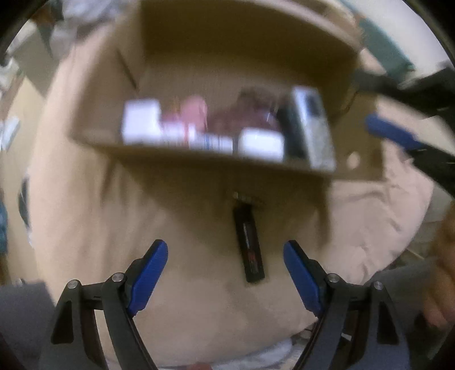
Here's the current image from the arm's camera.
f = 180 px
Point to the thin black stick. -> column 249, row 245
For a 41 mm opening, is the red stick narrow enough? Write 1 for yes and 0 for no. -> not in view
